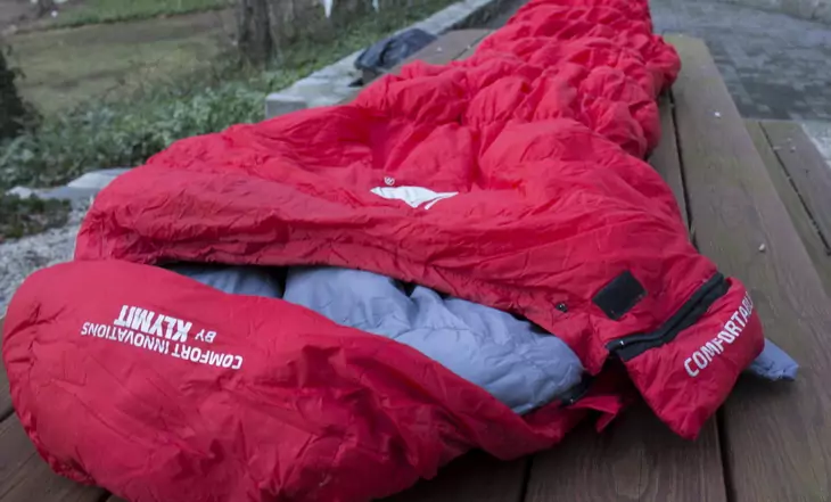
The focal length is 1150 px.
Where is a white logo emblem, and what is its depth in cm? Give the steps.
Pixel: (413, 195)
Endpoints: (370, 190), (458, 194)
Apparent size = √((458 - 370)² + (194 - 190)²) = 88 px
Physical size ≈ 11.5 cm
Distance from the camera = focal length · physical size / apparent size = 1150 · 11.5 / 88 = 150.3 cm
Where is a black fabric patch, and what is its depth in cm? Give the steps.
Pixel: (619, 295)
Endpoints: (600, 309), (639, 282)
Apparent size = √((639 - 600)² + (309 - 282)²) = 47 px
Physical size ≈ 5.0 cm
Distance from the camera = focal length · physical size / apparent size = 1150 · 5.0 / 47 = 122.3 cm
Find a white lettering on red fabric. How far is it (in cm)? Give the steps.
Pixel: (162, 337)
Endpoints: (84, 322), (241, 358)
Apparent size = √((241 - 84)² + (358 - 322)²) = 161 px
Physical size ≈ 16.1 cm
Distance from the camera = focal length · physical size / apparent size = 1150 · 16.1 / 161 = 115.0 cm
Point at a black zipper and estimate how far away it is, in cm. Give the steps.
Pixel: (674, 322)
Endpoints: (618, 356), (729, 284)
Apparent size = √((729 - 618)² + (356 - 284)²) = 132 px
Physical size ≈ 14.1 cm
Distance from the camera = focal length · physical size / apparent size = 1150 · 14.1 / 132 = 122.8 cm
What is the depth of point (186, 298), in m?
1.183
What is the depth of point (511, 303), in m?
1.267
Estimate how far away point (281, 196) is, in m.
1.347
